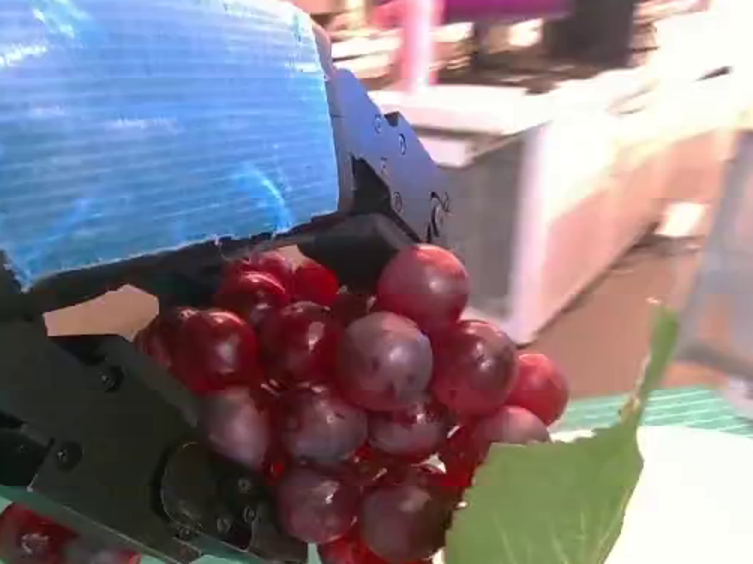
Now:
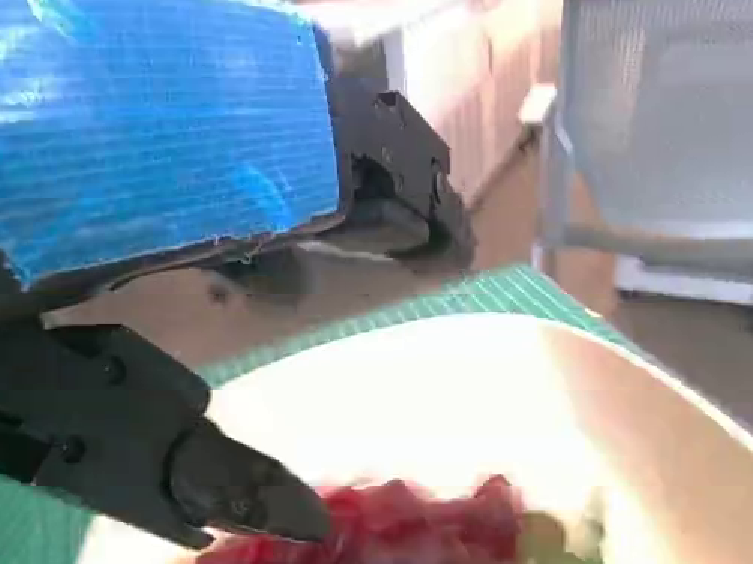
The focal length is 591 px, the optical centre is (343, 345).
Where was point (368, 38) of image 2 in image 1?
[516, 129]
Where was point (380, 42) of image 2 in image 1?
[524, 134]
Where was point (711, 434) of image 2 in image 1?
out of view
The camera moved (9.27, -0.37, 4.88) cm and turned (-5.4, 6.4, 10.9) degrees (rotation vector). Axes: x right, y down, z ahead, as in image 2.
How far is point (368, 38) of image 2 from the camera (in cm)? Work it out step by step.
In image 1: (516, 129)
Lens distortion: small
Without the rotation = (516, 129) rotated by (5.4, -6.4, -10.9) degrees = (403, 46)
Disparity in x = 403 - 368 = 35 px
Pixels from centre = 403 - 343 = 60 px
Depth = (focal length * move right - pixels from centre * move ahead) / disparity = (591 * 9.27 - 60 * 4.88) / 35 = (5478.57 - 292.8) / 35 = 5185.77 / 35 = 148.2 cm
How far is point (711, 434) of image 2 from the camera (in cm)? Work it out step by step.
In image 1: out of view, so can't triangulate
Estimated depth ≈ 23.0 cm
